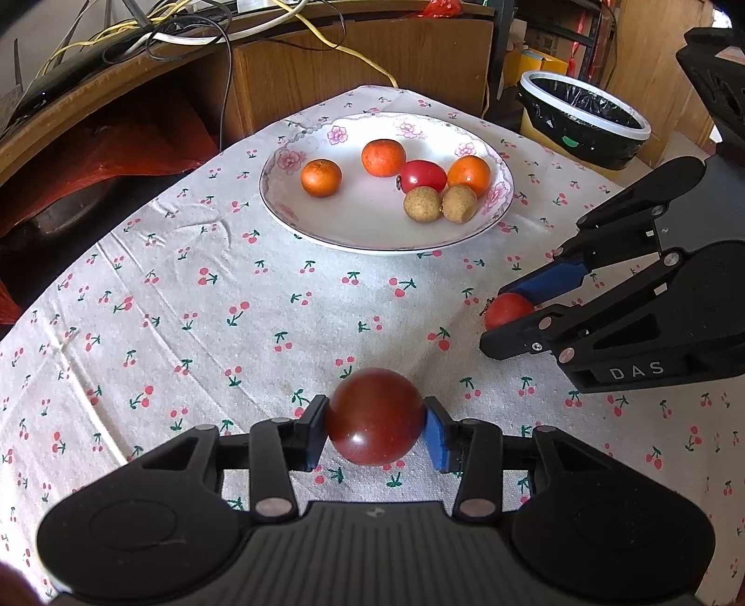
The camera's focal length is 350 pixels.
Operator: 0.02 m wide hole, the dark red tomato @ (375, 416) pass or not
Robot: no
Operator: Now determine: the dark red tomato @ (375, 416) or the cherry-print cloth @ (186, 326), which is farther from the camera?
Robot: The cherry-print cloth is further away.
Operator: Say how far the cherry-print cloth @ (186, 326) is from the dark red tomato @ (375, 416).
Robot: It comes to 0.141 m.
